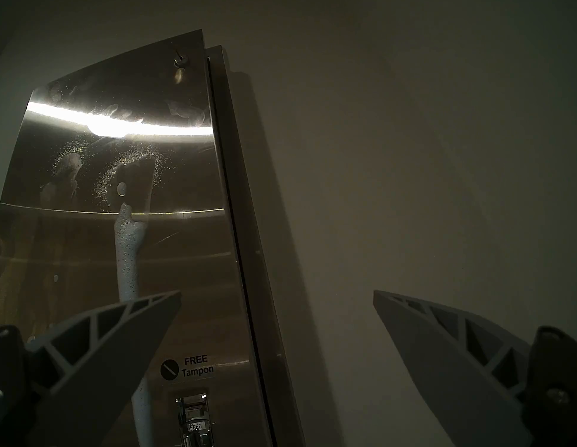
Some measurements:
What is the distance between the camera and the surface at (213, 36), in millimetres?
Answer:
478
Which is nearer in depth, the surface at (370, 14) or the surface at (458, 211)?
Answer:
surface at (458, 211)
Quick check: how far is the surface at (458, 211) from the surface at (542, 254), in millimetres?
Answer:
109
